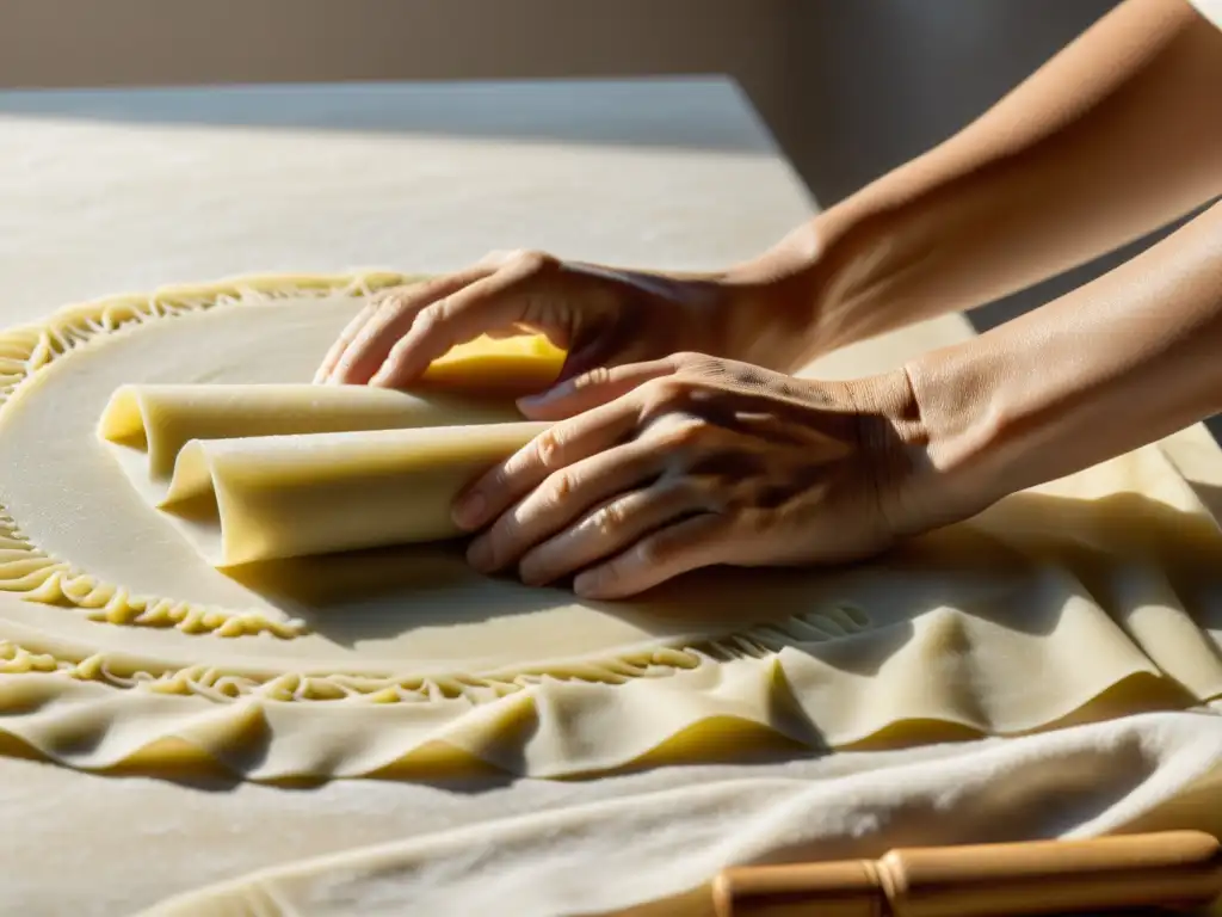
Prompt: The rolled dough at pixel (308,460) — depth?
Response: The depth is 0.813 meters.

